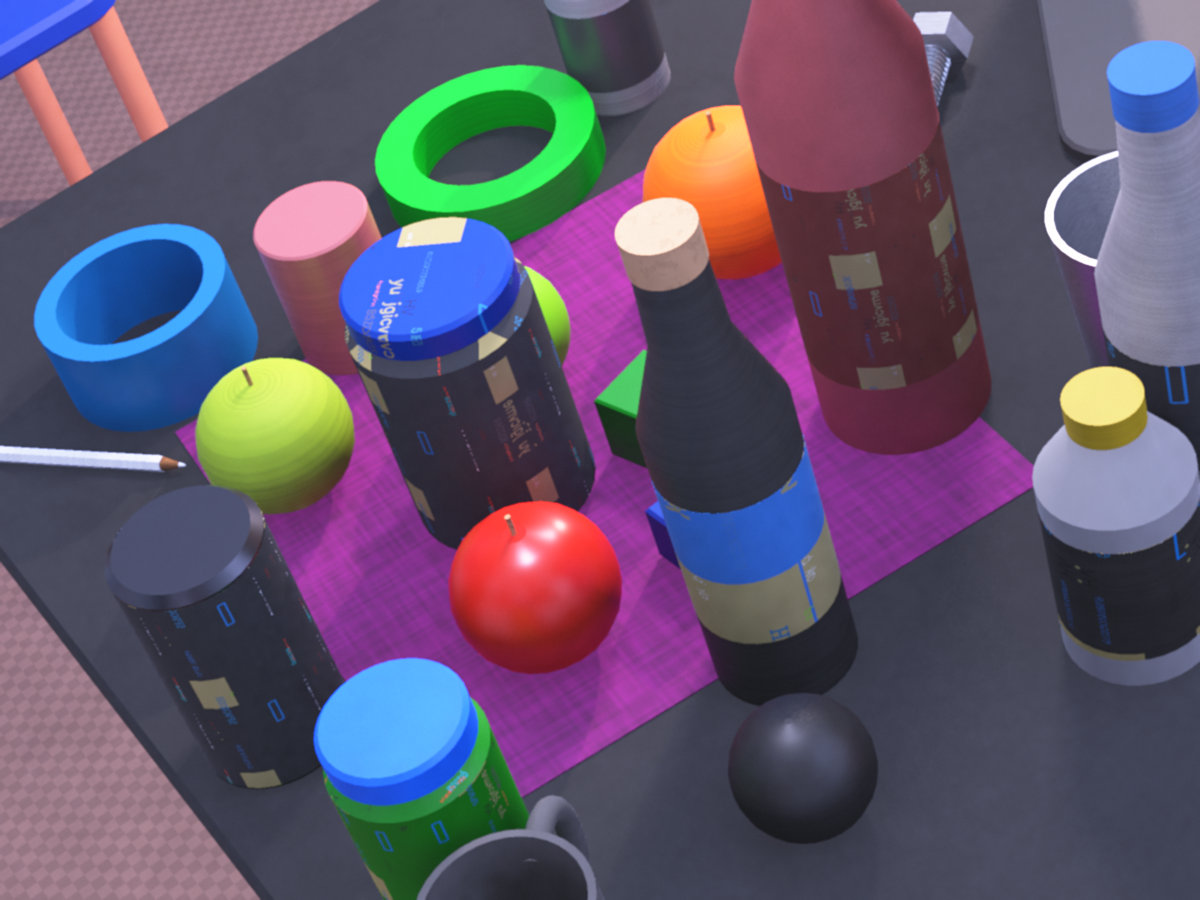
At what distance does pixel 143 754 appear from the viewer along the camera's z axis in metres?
2.29

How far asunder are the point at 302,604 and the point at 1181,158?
39.0 cm

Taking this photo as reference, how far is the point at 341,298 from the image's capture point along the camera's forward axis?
1.09 meters

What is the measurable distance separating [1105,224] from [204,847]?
1302mm

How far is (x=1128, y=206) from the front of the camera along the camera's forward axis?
94.8 cm

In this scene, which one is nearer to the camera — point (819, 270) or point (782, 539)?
point (782, 539)

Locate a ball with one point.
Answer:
(803, 768)

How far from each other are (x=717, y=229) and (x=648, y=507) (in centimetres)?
13.7

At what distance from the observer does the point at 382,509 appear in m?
1.19

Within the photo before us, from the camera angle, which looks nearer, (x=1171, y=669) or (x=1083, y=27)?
(x=1171, y=669)

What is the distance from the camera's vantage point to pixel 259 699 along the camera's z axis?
105.2cm

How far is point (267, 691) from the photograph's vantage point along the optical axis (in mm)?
1051

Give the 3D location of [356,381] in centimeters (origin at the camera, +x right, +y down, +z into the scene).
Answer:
(-11.7, -3.3, 126.2)

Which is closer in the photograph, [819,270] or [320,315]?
[819,270]

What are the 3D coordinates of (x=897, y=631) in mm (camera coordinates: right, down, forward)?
(121, 74, 1069)

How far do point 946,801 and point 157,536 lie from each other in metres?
0.32

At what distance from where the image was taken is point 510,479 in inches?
44.05

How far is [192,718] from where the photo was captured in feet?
3.50
